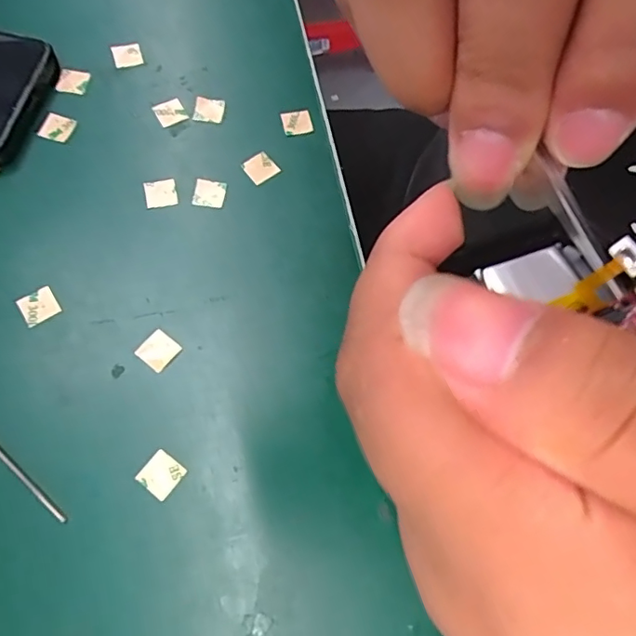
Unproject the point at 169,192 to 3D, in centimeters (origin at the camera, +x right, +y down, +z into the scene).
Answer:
(-7.5, -6.3, 26.8)

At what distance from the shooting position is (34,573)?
203 mm

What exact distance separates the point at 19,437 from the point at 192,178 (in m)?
0.144

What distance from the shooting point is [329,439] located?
232 mm

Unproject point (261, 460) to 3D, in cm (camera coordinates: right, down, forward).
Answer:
(-2.4, 6.1, 22.6)

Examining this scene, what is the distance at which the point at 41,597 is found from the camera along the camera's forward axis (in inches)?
7.91

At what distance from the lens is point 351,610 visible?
0.208 m

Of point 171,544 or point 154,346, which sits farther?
point 154,346

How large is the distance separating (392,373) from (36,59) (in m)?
0.296

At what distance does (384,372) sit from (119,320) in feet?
0.626

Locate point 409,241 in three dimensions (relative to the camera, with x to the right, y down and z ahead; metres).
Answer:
(0.017, -0.015, 0.100)

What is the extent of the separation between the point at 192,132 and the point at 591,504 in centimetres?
26.7

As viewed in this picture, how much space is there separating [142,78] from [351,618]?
28.7 centimetres

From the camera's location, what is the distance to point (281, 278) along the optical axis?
10.11 inches

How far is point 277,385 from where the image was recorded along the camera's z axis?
237 mm

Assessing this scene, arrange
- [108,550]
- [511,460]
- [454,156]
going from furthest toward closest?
1. [108,550]
2. [454,156]
3. [511,460]

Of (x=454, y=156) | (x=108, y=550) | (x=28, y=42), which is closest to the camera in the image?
(x=454, y=156)

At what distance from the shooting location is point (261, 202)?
271mm

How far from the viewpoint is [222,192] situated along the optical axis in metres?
0.270

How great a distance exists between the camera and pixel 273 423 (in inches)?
9.12

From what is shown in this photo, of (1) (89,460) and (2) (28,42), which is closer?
(1) (89,460)

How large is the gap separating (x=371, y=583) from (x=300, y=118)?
23.1 cm
